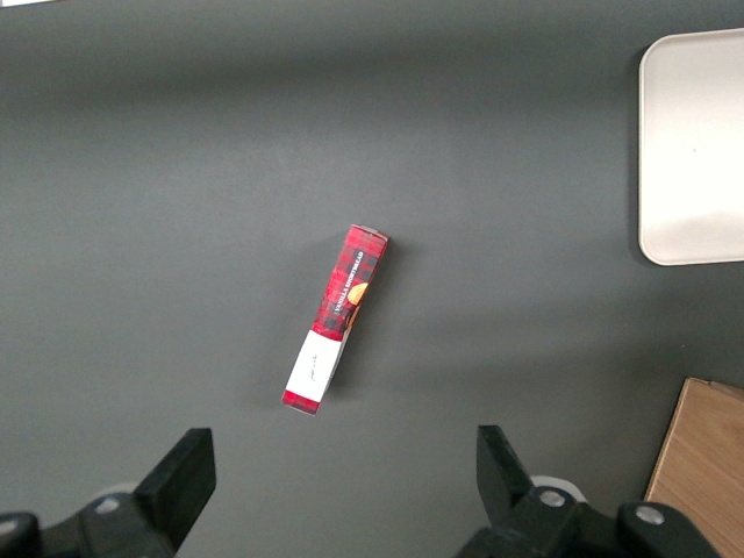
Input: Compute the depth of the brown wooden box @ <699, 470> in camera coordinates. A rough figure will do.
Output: around 0.52 meters
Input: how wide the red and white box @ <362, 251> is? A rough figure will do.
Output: around 0.04 meters
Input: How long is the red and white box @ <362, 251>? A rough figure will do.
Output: around 0.21 meters
